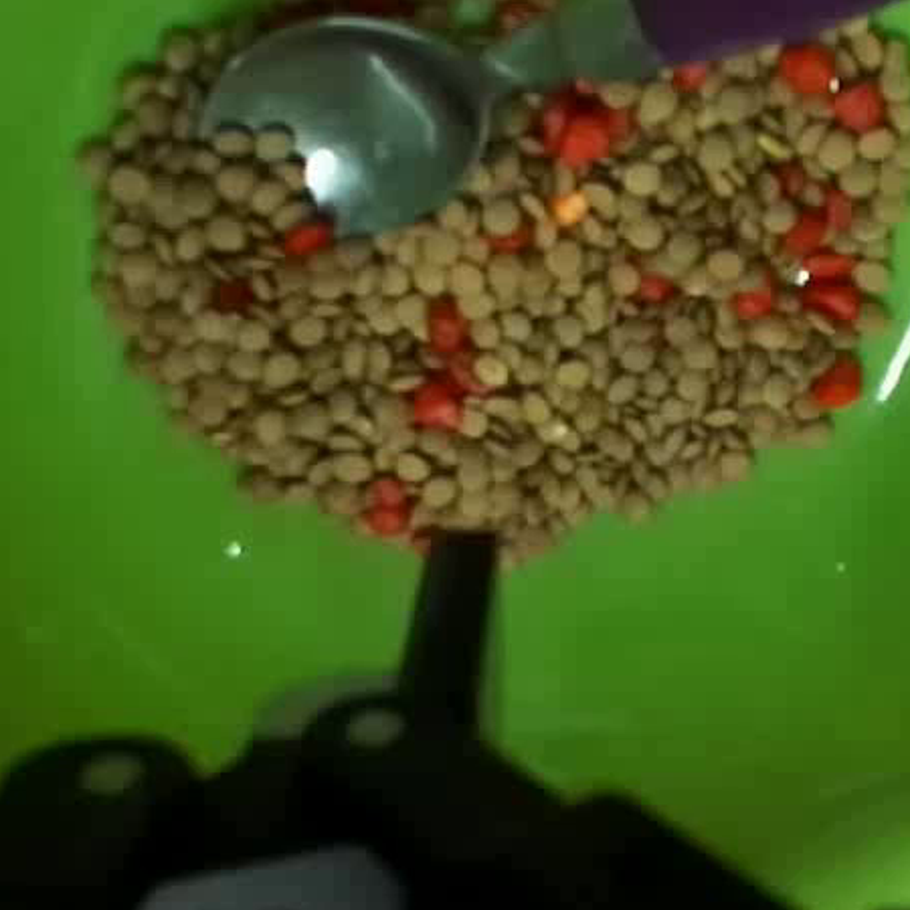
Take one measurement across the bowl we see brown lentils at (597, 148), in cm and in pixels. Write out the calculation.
Actual span ≈ 11.9 cm
Edges: (121, 347), (886, 28)
Span in pixels = √((886 - 121)² + (347 - 28)²) = 829 px
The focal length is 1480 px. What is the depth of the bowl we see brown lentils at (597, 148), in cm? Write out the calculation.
Depth = focal length · actual span / span in pixels = 1480 · 11.9 / 829 = 21.2 cm
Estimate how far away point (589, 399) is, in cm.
23.1
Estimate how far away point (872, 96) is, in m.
0.211
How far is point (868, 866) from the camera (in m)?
0.213
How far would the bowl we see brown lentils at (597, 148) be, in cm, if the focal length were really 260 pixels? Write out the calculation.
Depth = focal length · actual span / span in pixels = 260 · 11.9 / 829 = 3.7 cm
